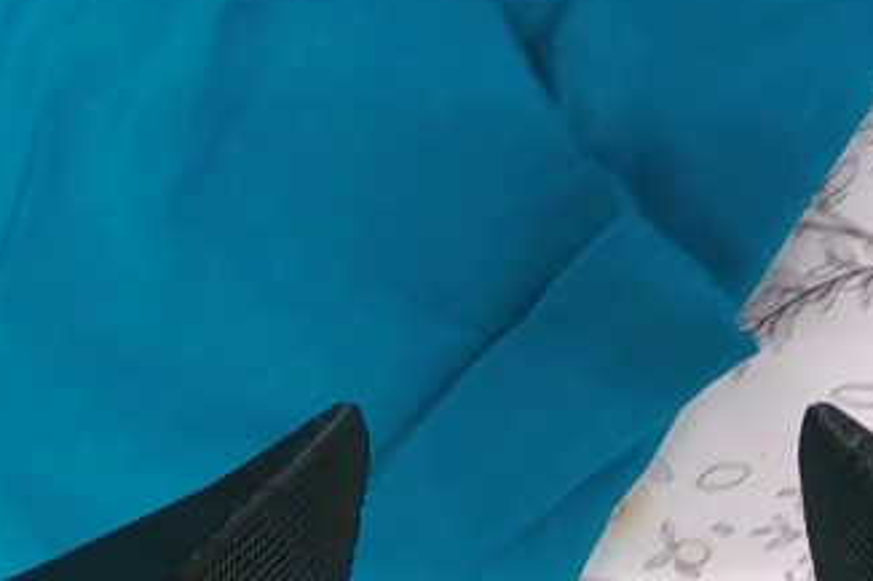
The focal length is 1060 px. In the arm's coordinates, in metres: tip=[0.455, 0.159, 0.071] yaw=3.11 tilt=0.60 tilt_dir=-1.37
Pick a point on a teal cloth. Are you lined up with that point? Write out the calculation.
Teal cloth: pixel (384, 25)
Spot straight below the gripper: (619, 336)
Offset right in the picture: about -0.043 m
Offset up in the picture: about 0.054 m
Picture right, in the arm's axes = (cos(yaw), sin(yaw)) = (cos(3.11), sin(3.11)) = (-1.000, 0.032)
Picture up, in the arm's axes = (-sin(yaw), cos(yaw)) = (-0.032, -1.000)
Move = offset right * picture right + offset up * picture up = -0.043 * (-1.000, 0.032) + 0.054 * (-0.032, -1.000) = (0.041, -0.055) m
Goal = tip + move = (0.455, 0.159) + (0.041, -0.055) = (0.496, 0.104) m
Distance to move = sqrt(0.041^2 + (-0.055)^2) = 0.069 m
Lined up (within 0.02 m)? 0.069 >= 0.02, so no
